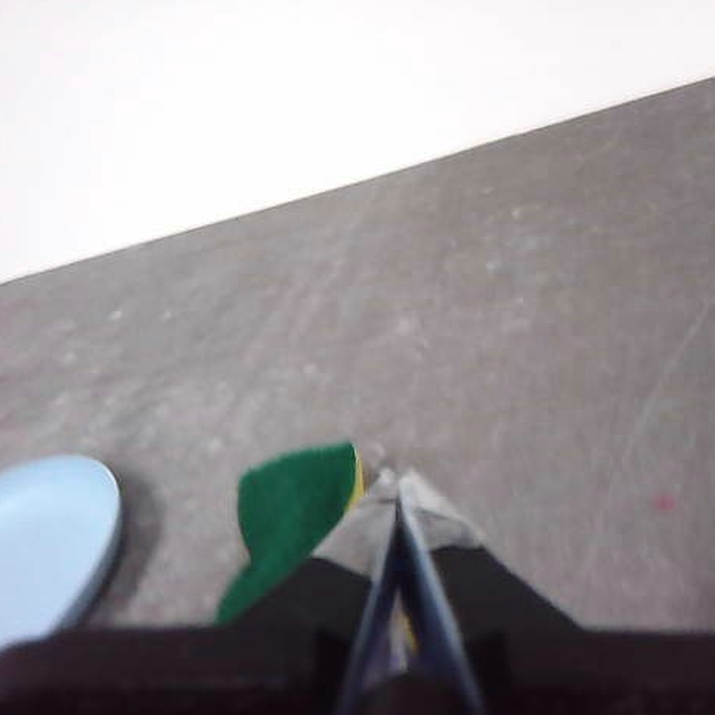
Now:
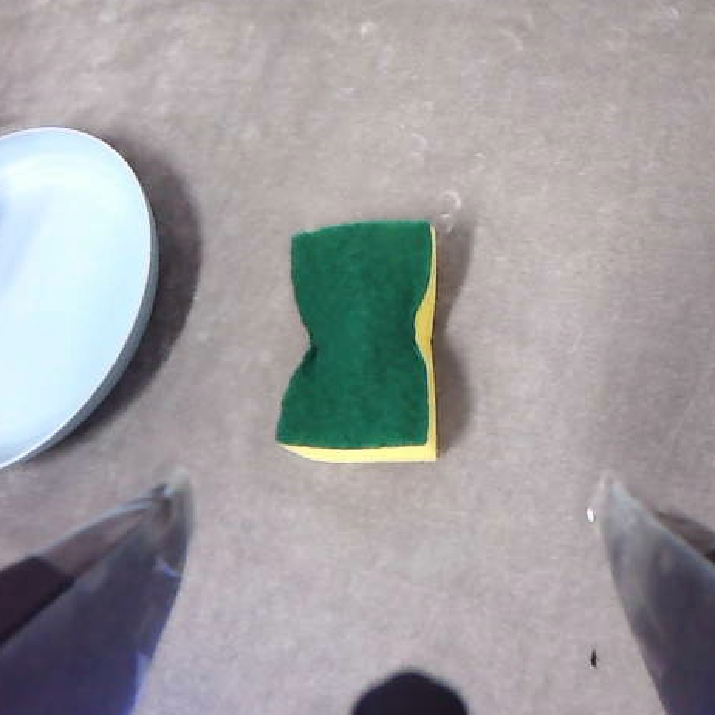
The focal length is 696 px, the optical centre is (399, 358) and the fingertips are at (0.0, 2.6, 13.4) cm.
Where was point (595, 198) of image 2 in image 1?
[485, 428]
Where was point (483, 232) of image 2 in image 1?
[403, 466]
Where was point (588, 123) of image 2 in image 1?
[476, 387]
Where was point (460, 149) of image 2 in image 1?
[381, 419]
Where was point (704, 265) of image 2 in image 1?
[578, 452]
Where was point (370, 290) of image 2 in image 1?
[304, 494]
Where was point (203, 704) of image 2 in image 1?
out of view
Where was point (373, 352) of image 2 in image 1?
[305, 538]
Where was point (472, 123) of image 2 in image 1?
[390, 403]
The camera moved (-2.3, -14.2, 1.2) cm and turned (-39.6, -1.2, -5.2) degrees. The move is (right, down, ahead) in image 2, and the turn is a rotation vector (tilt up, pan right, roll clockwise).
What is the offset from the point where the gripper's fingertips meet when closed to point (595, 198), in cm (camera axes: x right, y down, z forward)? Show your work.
Match in image 1: (485, 428)
Lens distortion: small
With the camera's turn undone = (485, 428) rotated by (39.6, 1.2, 5.2) degrees = (536, -98)
Parallax in y = -98 - 198 = -296 px
Pixels from centre = -98 - 358 = -456 px
Depth = (focal length * move down - pixels from centre * move ahead) / parallax = (696 * (-14.2) - (-456) * 1.2) / (-296) = (-9883.2 - (-547.2)) / (-296) = -9336 / (-296) = 31.5 cm
Right of the camera = (x - centre x) * depth / focal length = (595 - 399) * 31.5 / 696 = 8.9 cm
Down from the camera = (y - centre y) * depth / focal length = (198 - 358) * 31.5 / 696 = -7.2 cm
Offset = (right, down, depth) - fingertips = (8.9, -7.2, 31.5) - (0.0, 2.6, 13.4) = (8.9, -9.8, 18.1) cm
Between the fingers? no
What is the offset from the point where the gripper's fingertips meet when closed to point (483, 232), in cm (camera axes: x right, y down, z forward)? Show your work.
Match in image 1: (403, 466)
Lens distortion: small
With the camera's turn undone = (403, 466) rotated by (39.6, 1.2, 5.2) degrees = (434, -55)
Parallax in y = -55 - 232 = -287 px
Pixels from centre = -55 - 358 = -413 px
Depth = (focal length * move down - pixels from centre * move ahead) / parallax = (696 * (-14.2) - (-413) * 1.2) / (-287) = (-9883.2 - (-495.6)) / (-287) = -9387.6 / (-287) = 32.7 cm
Right of the camera = (x - centre x) * depth / focal length = (483 - 399) * 32.7 / 696 = 3.9 cm
Down from the camera = (y - centre y) * depth / focal length = (232 - 358) * 32.7 / 696 = -5.9 cm
Offset = (right, down, depth) - fingertips = (3.9, -5.9, 32.7) - (0.0, 2.6, 13.4) = (3.9, -8.5, 19.3) cm
Between the fingers? no
